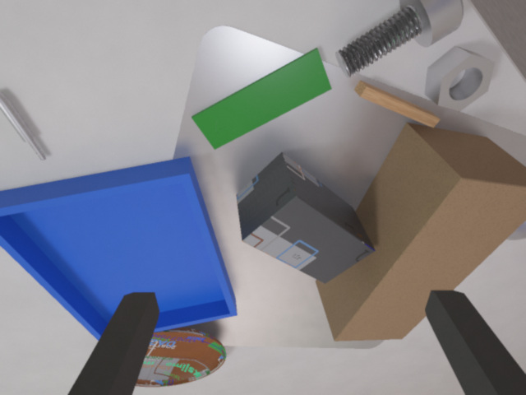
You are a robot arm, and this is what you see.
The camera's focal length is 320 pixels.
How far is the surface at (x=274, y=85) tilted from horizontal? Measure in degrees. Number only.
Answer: 0
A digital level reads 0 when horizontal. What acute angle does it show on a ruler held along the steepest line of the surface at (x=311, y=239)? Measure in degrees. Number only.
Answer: 0
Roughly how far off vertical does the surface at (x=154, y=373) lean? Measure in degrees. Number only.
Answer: 65
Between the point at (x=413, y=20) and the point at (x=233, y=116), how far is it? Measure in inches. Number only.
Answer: 5
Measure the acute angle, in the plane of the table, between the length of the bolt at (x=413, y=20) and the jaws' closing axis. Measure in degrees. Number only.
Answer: 30
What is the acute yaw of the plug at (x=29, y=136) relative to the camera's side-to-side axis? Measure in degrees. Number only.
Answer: 83
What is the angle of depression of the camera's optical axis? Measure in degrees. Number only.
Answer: 48
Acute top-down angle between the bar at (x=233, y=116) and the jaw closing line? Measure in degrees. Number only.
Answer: 24
